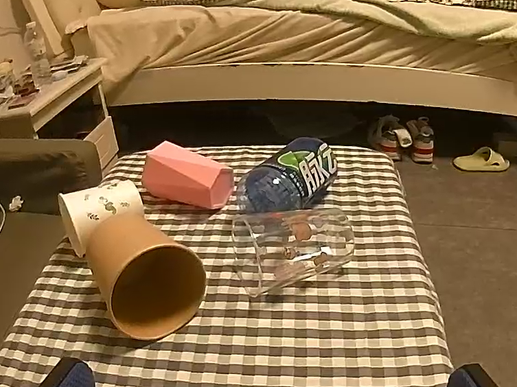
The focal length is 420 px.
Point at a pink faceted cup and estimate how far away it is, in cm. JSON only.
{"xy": [186, 184], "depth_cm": 46.8}
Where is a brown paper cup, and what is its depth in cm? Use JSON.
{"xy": [145, 278], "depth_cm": 39.7}
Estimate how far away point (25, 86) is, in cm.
111.5
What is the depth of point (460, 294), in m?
1.05
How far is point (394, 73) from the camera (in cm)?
135.4
